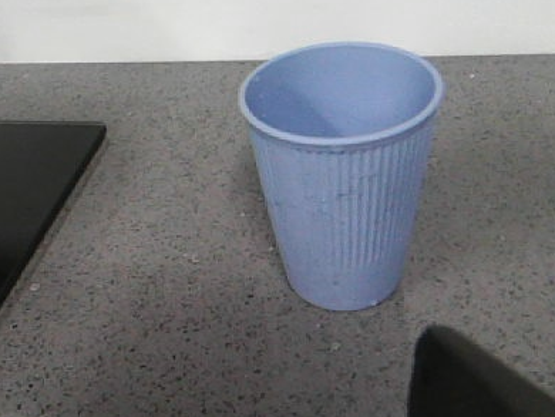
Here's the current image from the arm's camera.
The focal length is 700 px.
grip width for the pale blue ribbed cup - 7.1cm
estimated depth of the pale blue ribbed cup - 33.5cm
